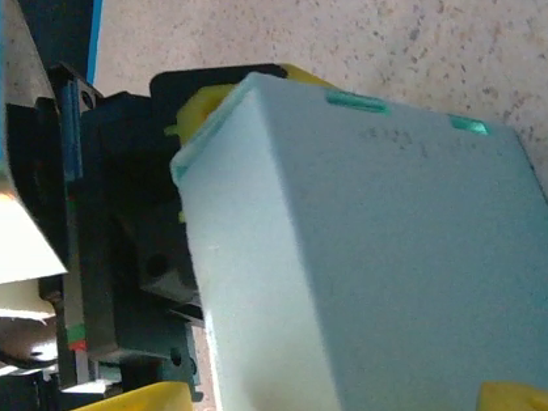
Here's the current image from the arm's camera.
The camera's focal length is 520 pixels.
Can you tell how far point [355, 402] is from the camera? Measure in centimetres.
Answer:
8.6 cm
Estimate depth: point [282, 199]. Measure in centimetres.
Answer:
9.6 cm
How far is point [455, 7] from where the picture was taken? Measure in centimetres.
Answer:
17.9 cm
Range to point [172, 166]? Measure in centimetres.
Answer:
12.6 cm
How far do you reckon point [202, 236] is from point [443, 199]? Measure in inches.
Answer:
2.3 in
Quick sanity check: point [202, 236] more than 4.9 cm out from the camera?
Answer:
Yes
